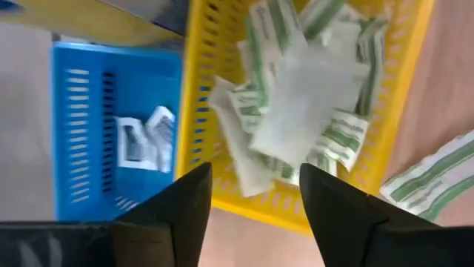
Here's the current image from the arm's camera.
Within 2 cm, is the end effector aimed at the green-striped packets @ 297,96?
No.
Estimate the left/right move needed to align the gripper with the yellow bin @ 404,81. Reply in plain English.
Close to 6.3 cm right.
Tell me how much farther the gripper must advance to line up with the yellow bin @ 404,81. Reply in plain English.
Approx. 1.0 cm.
